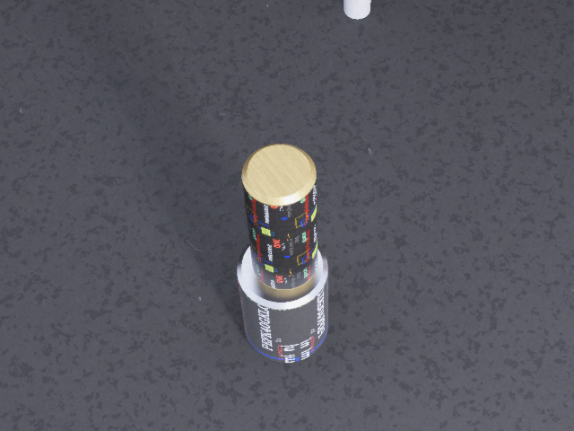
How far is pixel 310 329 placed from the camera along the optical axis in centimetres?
94.9

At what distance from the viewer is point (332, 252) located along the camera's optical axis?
1051 mm

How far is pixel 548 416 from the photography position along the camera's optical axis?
960mm

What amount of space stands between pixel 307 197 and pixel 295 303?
0.129 metres

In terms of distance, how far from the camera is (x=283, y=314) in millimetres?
910

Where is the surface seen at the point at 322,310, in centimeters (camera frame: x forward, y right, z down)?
(94.4, 2.9, 7.9)

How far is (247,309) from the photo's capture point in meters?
0.937

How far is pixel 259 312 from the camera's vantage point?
3.016 ft

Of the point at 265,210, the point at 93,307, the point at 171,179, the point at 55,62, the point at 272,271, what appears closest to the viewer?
the point at 265,210

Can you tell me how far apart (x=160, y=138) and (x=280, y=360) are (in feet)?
0.894

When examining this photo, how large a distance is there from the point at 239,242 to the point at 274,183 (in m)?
0.266

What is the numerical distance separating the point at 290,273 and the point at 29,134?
1.259ft

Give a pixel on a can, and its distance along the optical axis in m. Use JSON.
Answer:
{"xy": [282, 215], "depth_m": 0.807}

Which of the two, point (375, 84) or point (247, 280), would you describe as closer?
point (247, 280)

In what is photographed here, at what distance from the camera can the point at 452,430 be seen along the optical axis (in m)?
0.956

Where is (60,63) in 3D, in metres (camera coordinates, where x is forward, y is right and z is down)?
(1.180, -0.235, -0.158)

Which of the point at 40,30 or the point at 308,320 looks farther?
the point at 40,30

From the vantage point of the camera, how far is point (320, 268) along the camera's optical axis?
91.7 cm
